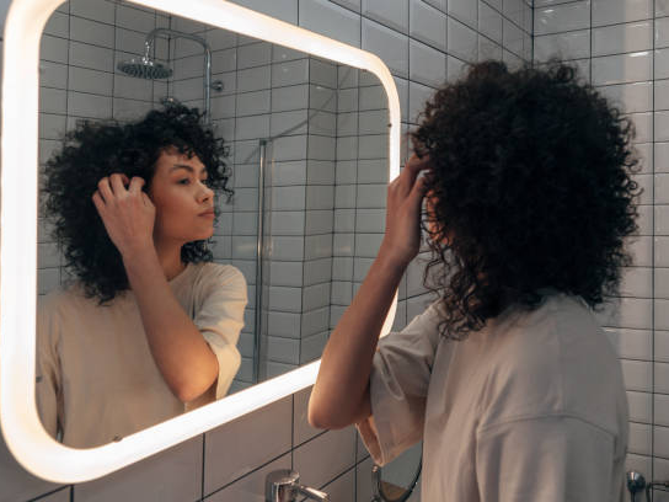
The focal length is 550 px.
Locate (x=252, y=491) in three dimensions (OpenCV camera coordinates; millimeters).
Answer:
(-146, 430, 983)

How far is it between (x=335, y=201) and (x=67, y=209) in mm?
616

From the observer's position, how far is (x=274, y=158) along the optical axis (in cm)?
101

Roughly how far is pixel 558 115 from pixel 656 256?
1.52 metres

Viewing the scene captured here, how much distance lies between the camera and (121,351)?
2.50 ft

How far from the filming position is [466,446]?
65cm

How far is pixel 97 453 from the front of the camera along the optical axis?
2.33 ft

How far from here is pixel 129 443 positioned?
2.46 ft

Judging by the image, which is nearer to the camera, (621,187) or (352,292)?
(621,187)

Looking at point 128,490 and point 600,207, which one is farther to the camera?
point 128,490

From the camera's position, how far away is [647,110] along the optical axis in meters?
1.91

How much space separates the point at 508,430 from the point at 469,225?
0.24m

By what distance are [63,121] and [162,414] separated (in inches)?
16.7

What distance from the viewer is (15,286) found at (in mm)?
625

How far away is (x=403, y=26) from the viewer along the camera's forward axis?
4.44ft

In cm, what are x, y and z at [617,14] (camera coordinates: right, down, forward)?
(103, -86, 197)

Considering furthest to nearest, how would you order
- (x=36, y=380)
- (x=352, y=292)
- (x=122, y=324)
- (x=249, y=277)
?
(x=352, y=292)
(x=249, y=277)
(x=122, y=324)
(x=36, y=380)

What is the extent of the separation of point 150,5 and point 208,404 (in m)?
0.60

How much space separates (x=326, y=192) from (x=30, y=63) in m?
0.63

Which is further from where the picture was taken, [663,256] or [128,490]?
[663,256]

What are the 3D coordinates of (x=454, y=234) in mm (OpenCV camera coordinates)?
(154, -21, 699)

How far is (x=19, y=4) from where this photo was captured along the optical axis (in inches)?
24.5

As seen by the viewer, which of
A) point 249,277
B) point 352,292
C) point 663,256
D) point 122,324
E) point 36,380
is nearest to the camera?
point 36,380
